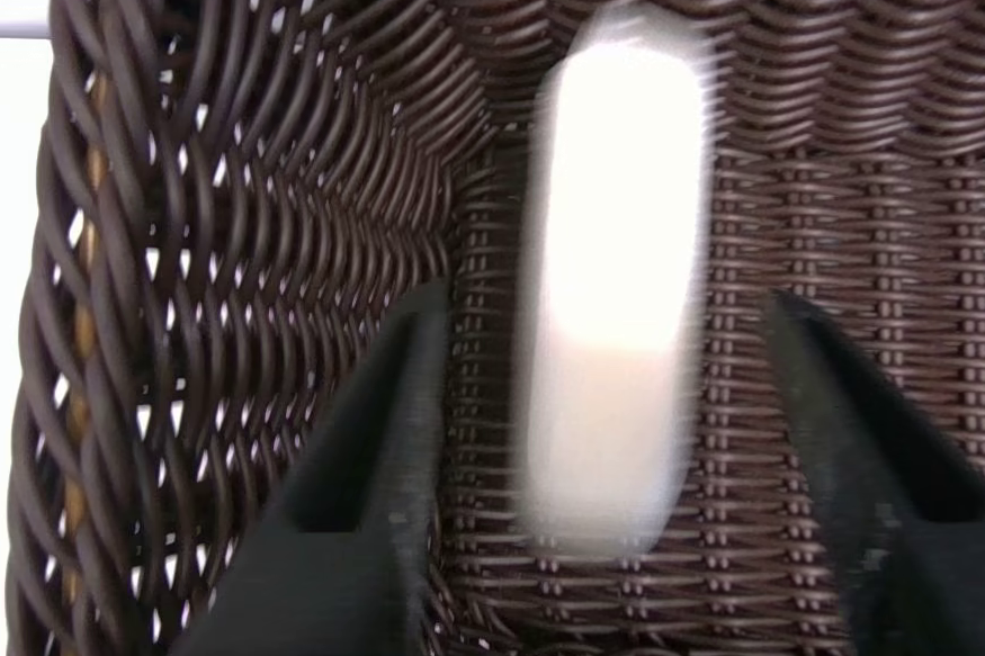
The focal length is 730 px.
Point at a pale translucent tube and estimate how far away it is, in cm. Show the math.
Position in the image: (608, 513)
Opposite edges: (597, 555), (626, 7)
Size in the image = sqrt((626 - 597)**2 + (555 - 7)**2) = 549 px
Real size ~ 13.0 cm
Depth = focal length * real size / size in the image = 730 * 13.0 / 549 = 17.3 cm
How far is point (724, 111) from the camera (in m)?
0.175
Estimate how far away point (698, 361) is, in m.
0.189
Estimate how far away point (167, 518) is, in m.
0.111
